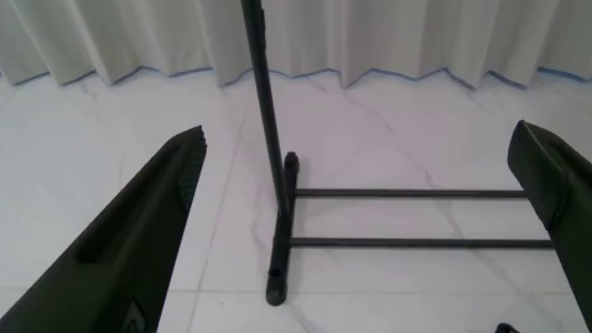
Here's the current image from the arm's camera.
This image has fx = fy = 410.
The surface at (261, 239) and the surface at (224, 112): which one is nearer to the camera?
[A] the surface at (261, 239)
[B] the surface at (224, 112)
A
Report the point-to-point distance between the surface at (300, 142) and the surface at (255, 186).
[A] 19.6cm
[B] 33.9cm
A
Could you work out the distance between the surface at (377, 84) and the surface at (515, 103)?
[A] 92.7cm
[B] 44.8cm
B
